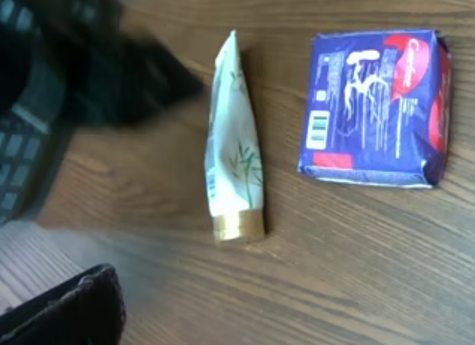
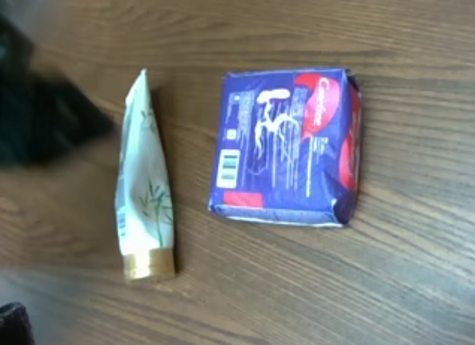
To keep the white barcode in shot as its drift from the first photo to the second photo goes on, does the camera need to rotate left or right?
left
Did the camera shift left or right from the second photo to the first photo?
left
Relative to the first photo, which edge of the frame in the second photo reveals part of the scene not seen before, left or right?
right
